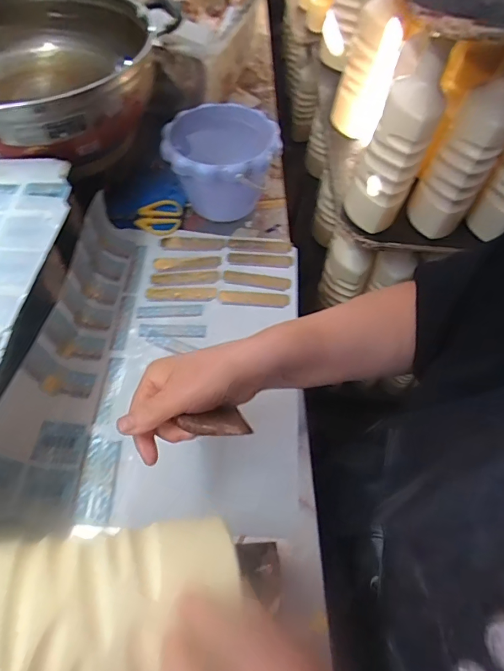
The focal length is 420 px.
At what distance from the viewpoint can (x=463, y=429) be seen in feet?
0.889

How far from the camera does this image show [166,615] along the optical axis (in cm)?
24.4

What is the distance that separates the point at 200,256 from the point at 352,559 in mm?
414

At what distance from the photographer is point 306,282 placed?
1.113 m

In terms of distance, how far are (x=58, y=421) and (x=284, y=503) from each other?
0.256 metres

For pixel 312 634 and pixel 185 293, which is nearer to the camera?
pixel 312 634

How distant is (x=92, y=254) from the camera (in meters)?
0.542

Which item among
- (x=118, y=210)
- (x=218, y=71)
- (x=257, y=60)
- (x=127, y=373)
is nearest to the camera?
(x=127, y=373)

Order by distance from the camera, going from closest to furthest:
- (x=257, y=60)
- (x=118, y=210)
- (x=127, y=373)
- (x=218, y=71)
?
1. (x=127, y=373)
2. (x=118, y=210)
3. (x=218, y=71)
4. (x=257, y=60)

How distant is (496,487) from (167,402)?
9.04 inches

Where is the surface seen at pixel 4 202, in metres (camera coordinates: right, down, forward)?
(-0.269, -0.144, 0.450)

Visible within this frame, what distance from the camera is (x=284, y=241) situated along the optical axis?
1.999 ft

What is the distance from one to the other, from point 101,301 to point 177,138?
27.3cm

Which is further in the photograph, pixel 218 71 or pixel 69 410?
pixel 218 71

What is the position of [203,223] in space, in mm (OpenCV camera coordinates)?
(-72, -167, 623)

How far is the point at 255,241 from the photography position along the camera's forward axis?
61.2cm

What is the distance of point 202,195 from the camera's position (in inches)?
23.13

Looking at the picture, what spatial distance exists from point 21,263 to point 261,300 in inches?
11.02

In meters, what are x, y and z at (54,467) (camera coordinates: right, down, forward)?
(-0.201, 0.135, 0.425)

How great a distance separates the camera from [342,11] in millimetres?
794

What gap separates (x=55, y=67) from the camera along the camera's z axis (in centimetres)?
59.5

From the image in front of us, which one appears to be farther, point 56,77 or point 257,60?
point 257,60

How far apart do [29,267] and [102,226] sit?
18.2 centimetres
